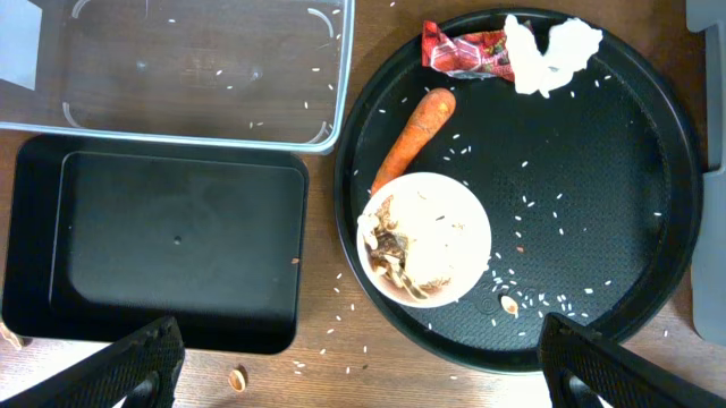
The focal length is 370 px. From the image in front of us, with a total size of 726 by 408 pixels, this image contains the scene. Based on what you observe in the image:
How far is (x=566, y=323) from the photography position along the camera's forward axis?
0.280 ft

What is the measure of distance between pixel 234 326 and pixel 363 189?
19.2 centimetres

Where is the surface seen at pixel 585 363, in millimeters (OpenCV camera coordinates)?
(47, 33, 77)

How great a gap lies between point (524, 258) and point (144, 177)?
39.9cm

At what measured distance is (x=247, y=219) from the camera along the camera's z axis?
0.38 m

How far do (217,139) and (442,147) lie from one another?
215mm

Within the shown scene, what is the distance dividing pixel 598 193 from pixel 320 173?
0.941ft

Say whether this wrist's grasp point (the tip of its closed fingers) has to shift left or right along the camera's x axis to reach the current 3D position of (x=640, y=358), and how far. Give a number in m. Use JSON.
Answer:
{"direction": "right", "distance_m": 0.053}

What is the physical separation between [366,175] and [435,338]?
179 millimetres

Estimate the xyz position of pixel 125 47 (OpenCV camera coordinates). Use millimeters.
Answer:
(-250, -166, 382)

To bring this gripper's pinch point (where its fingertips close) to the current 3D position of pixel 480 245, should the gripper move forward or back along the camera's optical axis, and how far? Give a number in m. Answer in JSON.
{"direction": "forward", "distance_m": 0.254}

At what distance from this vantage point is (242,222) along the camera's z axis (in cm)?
37.8

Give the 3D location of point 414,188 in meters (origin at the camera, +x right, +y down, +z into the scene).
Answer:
(0.047, -0.015, 0.343)

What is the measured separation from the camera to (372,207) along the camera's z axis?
33.7cm

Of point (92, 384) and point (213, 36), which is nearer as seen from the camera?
point (92, 384)

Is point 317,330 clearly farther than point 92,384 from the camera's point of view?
Yes

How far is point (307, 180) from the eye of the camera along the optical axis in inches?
14.85

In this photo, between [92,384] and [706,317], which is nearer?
[92,384]

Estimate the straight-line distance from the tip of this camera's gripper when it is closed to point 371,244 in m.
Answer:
0.24

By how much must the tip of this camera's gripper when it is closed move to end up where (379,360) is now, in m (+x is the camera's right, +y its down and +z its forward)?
(0.017, 0.126, 0.281)

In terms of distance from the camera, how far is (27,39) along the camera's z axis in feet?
1.15

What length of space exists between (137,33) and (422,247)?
36.8cm

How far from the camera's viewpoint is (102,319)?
1.228 ft

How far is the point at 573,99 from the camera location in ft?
1.24

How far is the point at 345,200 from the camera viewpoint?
14.62 inches
